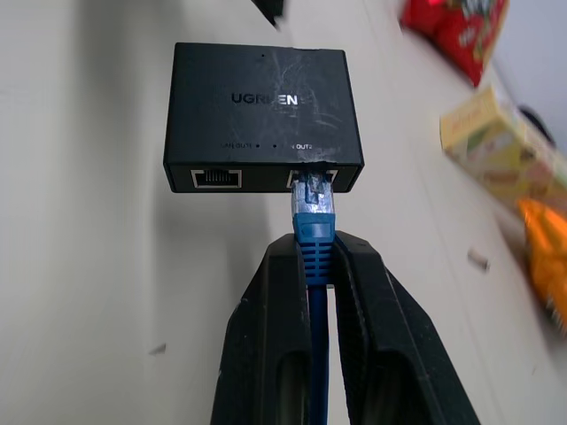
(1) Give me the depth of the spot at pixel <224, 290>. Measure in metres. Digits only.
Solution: 0.146
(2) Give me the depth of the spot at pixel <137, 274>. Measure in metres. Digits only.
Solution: 0.129
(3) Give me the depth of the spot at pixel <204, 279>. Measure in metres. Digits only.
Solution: 0.143
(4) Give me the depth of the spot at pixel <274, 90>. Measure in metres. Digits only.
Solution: 0.108
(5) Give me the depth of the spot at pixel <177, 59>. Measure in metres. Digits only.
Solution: 0.108
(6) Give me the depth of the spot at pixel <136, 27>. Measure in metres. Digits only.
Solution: 0.180
